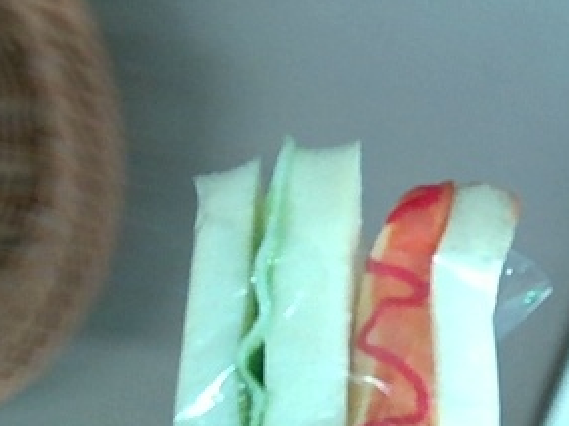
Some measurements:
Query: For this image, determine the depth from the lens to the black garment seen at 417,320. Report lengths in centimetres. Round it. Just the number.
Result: Can't see any black garment.
